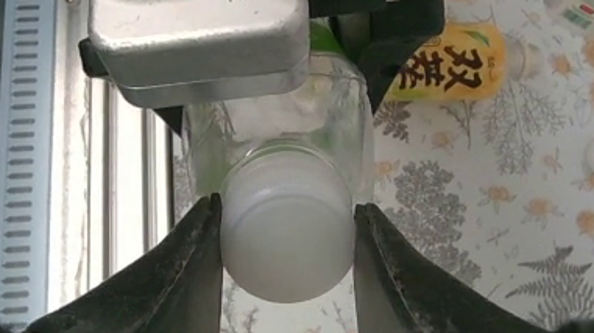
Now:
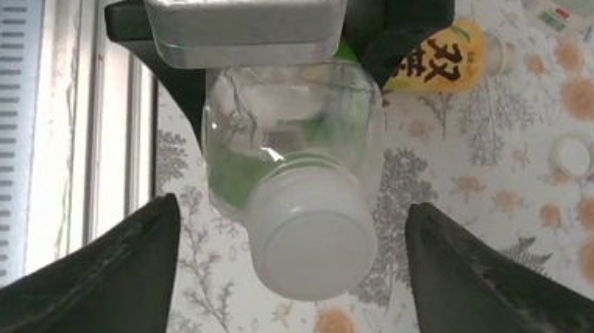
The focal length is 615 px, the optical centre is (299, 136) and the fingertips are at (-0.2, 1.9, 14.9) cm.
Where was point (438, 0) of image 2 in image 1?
[427, 8]
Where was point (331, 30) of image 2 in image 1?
[295, 57]
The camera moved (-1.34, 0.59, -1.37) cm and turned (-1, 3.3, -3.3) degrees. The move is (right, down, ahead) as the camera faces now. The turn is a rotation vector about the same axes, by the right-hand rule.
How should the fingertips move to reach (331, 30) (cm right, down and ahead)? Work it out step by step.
Match in image 1: (295, 57)
Lens distortion: small
With the camera's turn undone = (295, 57) rotated by (1, -3.3, 3.3) degrees = (264, 45)
Shift in x = 264 − 331 = -67 px
Pixels from centre = 264 − 299 = -35 px
Depth = (focal length × move right − pixels from centre × move ahead) / shift = (615 × (-1.34) − (-35) × (-1.37)) / (-67) = (-824.1 − 47.95) / (-67) = -872.05 / (-67) = 13.0 cm
Right of the camera = (x − centre x) × depth / focal length = (331 − 299) × 13.0 / 615 = 0.7 cm
Down from the camera = (y − centre y) × depth / focal length = (30 − 136) × 13.0 / 615 = -2.2 cm
From the fingertips = (right, down, depth) − fingertips = (0.7, -2.2, 13.0) − (-0.2, 1.9, 14.9) = (0.9, -4.1, -1.9) cm
Is that point where the fingertips would close? no
